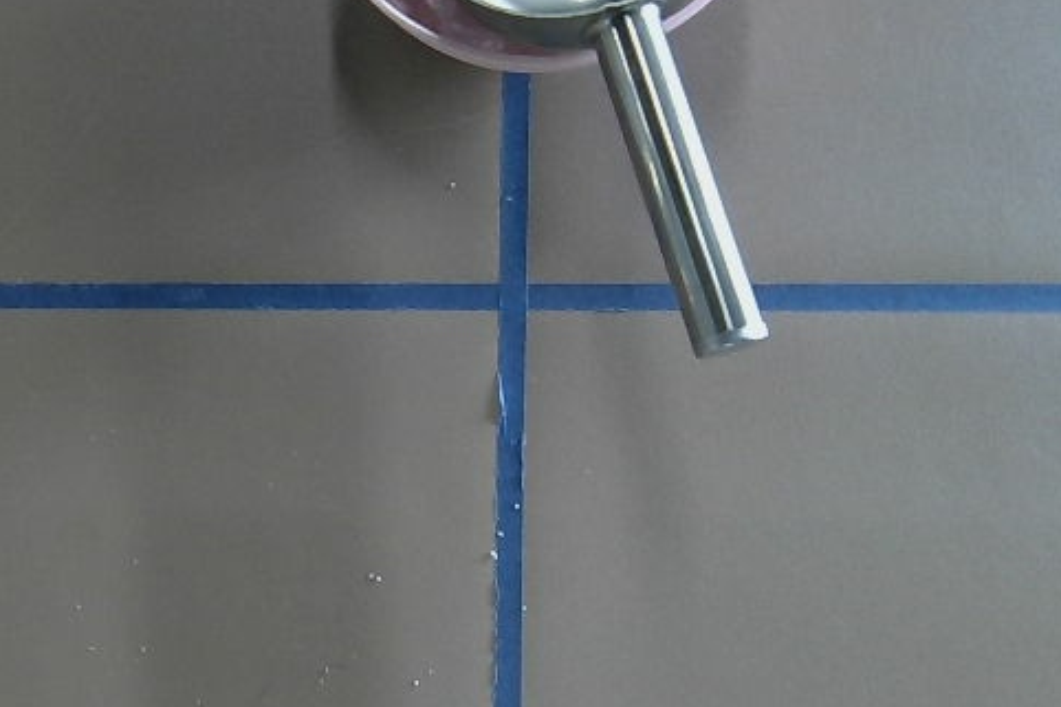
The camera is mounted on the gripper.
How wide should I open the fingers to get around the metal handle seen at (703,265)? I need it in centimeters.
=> around 1.8 centimeters
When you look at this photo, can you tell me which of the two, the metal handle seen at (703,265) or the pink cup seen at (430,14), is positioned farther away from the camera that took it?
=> the pink cup
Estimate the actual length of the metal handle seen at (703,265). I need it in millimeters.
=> around 94 millimeters
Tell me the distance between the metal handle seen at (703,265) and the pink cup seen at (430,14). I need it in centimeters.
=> around 13.0 centimeters
